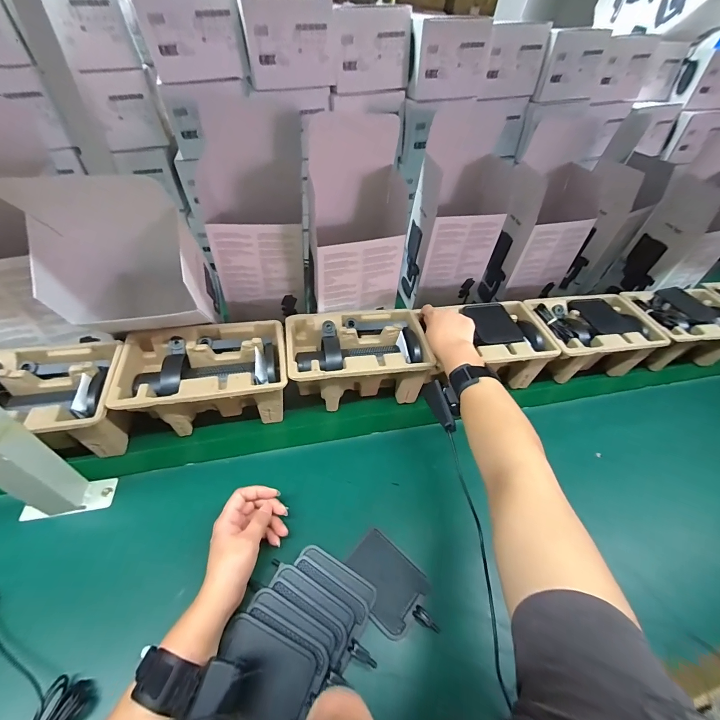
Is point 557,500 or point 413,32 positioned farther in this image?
point 413,32

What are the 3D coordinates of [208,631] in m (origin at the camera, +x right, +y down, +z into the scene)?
(-0.145, 0.260, 0.322)

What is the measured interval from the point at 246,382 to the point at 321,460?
153 mm

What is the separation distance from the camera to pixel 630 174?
0.68 metres

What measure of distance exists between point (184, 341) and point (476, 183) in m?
0.62

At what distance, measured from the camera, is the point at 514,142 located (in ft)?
2.63

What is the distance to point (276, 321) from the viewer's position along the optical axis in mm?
556

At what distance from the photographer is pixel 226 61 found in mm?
573

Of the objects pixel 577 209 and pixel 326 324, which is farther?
pixel 577 209

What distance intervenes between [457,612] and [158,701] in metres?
0.32

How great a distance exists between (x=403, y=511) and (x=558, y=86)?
93.5 cm

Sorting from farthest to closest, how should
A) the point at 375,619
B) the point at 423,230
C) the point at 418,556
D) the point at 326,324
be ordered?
the point at 423,230, the point at 326,324, the point at 418,556, the point at 375,619

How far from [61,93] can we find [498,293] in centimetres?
86.6

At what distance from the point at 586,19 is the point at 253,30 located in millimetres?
723

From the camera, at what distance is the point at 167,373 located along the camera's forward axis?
474 millimetres

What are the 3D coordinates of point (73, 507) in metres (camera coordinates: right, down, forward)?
(-0.362, 0.187, 0.424)

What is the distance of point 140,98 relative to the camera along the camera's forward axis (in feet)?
1.98

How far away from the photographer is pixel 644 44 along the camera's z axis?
75.4 cm

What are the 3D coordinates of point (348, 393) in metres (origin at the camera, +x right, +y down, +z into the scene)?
(-0.021, 0.061, 0.604)

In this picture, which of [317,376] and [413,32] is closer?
[317,376]

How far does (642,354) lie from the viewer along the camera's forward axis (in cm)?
62.6

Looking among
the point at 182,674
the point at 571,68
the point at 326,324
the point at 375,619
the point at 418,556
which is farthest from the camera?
the point at 571,68

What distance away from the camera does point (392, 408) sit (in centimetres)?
59.4
